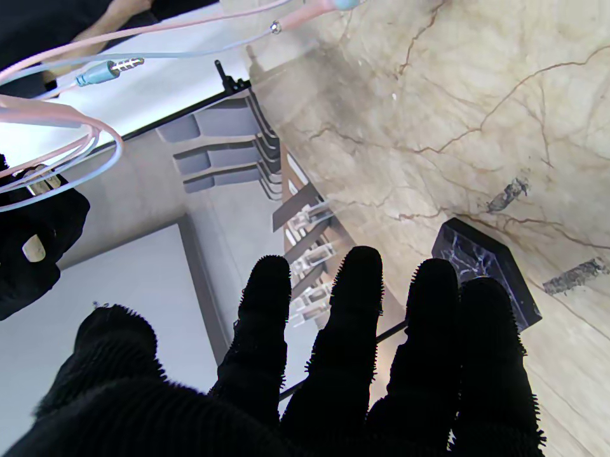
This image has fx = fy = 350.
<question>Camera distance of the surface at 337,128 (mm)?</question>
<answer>That's 417 mm.</answer>
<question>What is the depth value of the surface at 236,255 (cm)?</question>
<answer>Its depth is about 70.6 cm.</answer>
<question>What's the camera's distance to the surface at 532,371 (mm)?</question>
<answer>254 mm from the camera.</answer>
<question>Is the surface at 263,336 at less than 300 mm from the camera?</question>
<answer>Yep.</answer>
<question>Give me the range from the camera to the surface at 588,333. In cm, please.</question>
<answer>About 18.2 cm from the camera.</answer>
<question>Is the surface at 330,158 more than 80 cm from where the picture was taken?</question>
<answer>Nope.</answer>
